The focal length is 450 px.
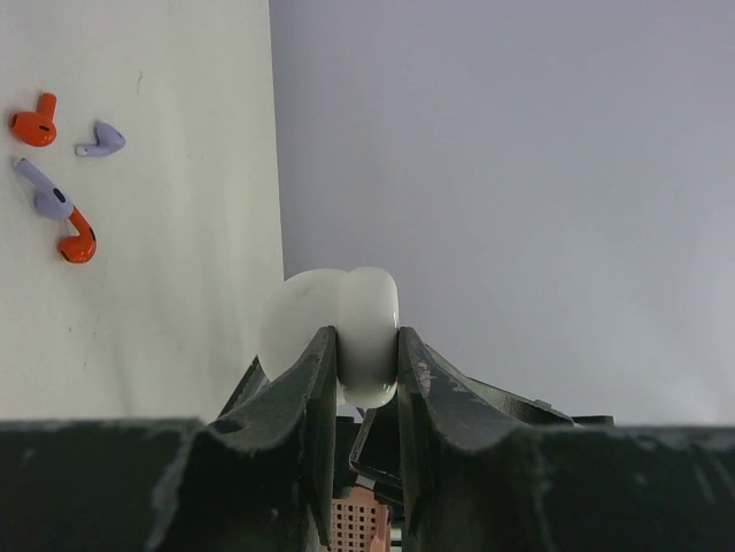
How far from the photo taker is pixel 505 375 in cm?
81.2

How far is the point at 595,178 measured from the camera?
0.712 m

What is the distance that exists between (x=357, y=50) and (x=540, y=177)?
0.347m

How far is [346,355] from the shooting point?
14.2 cm

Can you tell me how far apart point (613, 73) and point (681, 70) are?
9.9 cm

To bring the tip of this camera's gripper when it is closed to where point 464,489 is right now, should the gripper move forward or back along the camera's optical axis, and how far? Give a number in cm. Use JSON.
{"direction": "back", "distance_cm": 9.7}

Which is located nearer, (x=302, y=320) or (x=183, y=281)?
(x=302, y=320)

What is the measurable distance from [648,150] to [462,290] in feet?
1.197

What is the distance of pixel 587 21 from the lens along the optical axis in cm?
64.7

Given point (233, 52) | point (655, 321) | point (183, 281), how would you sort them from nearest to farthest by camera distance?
point (183, 281), point (233, 52), point (655, 321)

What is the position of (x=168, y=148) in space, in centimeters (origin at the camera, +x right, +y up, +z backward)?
(-15.8, 9.6, -34.1)

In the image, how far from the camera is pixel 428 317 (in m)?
0.792

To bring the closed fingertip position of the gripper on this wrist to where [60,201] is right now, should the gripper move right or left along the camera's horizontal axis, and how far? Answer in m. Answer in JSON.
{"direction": "left", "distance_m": 0.147}

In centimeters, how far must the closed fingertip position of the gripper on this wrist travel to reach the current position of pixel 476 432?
8.6

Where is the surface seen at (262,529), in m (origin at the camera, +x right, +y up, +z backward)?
(-0.015, -0.034, -0.060)

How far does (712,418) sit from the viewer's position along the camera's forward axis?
32.62 inches

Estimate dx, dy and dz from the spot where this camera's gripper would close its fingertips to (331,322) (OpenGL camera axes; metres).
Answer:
(-0.012, 0.003, -0.004)

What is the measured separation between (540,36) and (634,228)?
0.340m

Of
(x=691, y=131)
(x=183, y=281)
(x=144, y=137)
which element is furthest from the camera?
(x=691, y=131)

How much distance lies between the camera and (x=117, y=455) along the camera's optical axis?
0.033 meters

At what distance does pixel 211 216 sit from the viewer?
429 mm

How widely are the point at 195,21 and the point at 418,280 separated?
0.508 meters

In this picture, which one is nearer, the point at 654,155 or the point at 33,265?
the point at 33,265

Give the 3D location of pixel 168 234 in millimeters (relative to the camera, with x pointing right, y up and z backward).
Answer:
(-159, 31, -343)

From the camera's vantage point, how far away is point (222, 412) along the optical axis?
0.459 meters

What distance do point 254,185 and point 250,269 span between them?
4.14 inches

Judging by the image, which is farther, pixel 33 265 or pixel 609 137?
pixel 609 137
